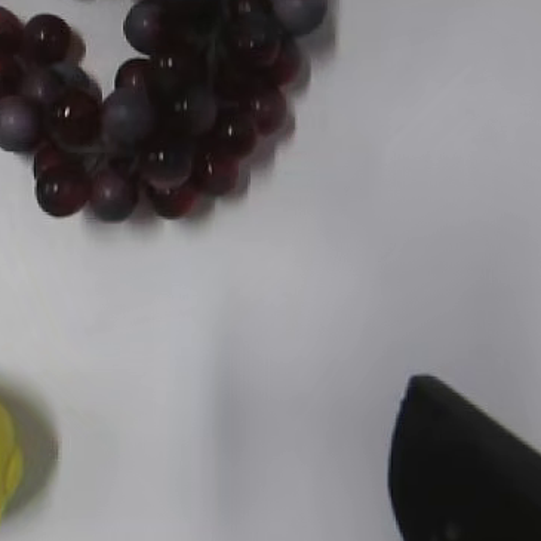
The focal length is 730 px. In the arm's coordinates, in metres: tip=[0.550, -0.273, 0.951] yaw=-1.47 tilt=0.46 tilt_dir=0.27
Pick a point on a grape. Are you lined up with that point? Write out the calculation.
Grape: at (162, 97)
Where the gripper would land: (214, 365)
Offset right in the image ≈ -0.016 m
Offset up in the image ≈ 0.094 m
Image right, in the arm's axes = (cos(yaw), sin(yaw)) = (cos(-1.47), sin(-1.47)) = (0.101, -0.995)
Image up, in the arm's axes = (-sin(yaw), cos(yaw)) = (0.995, 0.101)
Move = offset right * image right + offset up * image up = -0.016 * (0.101, -0.995) + 0.094 * (0.995, 0.101) = (0.092, 0.025) m
New position = tip + move = (0.550, -0.273) + (0.092, 0.025) = (0.642, -0.248) m
Distance to move = sqrt(0.092^2 + 0.025^2) = 0.095 m
Lined up (within 0.02 m)? 0.095 >= 0.02, so no
